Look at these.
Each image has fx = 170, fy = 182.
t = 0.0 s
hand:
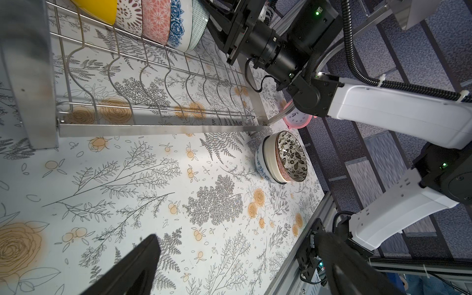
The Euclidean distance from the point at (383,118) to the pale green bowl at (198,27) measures 0.328 m.
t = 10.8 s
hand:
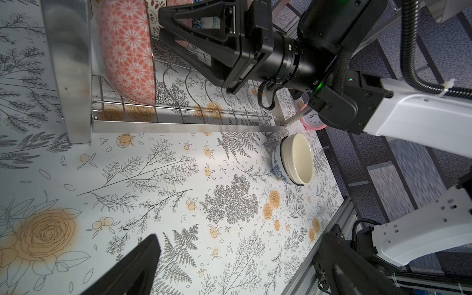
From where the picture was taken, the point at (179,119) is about 0.302 m away.
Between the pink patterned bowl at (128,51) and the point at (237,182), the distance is 0.263 m.
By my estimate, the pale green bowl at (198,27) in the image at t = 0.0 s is 0.277 m from the camera.
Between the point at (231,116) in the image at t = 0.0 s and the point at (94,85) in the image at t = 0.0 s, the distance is 0.271 m.
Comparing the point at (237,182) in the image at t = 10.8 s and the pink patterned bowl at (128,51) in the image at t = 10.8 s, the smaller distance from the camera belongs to the pink patterned bowl at (128,51) in the image at t = 10.8 s.
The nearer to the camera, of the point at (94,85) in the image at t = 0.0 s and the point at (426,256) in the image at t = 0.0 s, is the point at (94,85) in the image at t = 0.0 s.
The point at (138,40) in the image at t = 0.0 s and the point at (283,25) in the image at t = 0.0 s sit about 0.676 m from each other.
